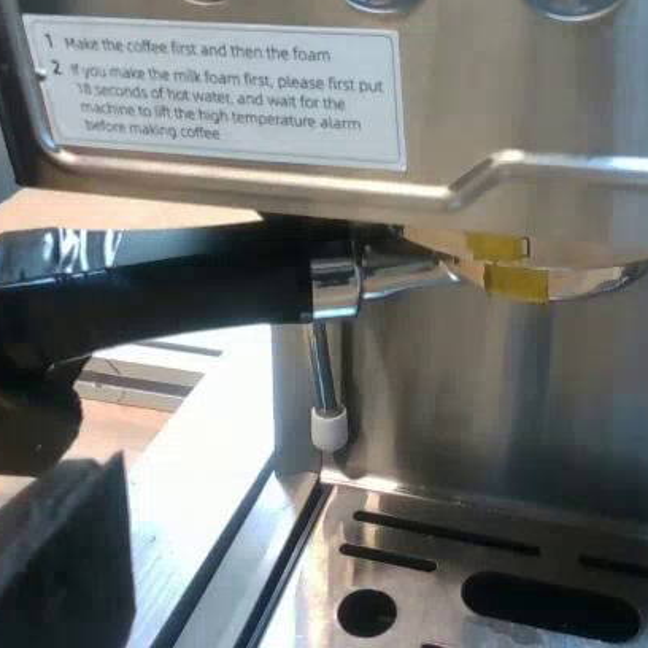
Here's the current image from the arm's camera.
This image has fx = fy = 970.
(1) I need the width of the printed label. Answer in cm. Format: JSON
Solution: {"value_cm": 2.5}
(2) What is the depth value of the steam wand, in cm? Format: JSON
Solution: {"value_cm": 33.5}
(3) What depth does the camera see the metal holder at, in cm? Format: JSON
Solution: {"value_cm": 21.2}
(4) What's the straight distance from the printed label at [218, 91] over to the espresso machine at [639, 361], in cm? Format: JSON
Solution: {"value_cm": 18.2}
